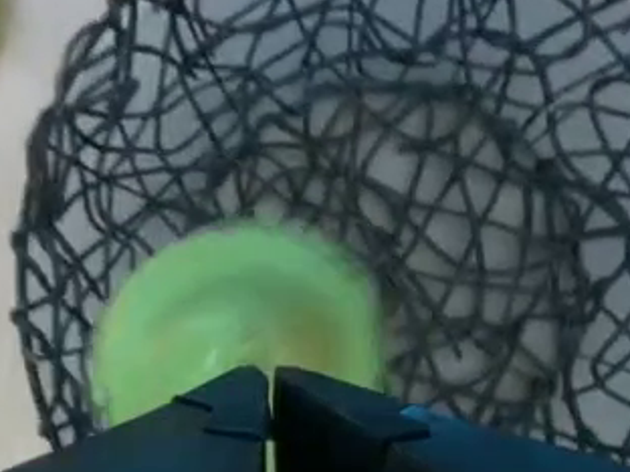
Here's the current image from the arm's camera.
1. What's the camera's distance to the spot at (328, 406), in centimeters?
7.8 cm
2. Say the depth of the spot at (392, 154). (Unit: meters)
0.353 m
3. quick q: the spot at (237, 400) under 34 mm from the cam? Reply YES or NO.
NO
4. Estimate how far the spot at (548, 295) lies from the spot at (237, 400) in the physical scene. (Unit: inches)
11.8 in
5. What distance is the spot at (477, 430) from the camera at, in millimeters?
67 mm
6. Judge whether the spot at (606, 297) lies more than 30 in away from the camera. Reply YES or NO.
NO
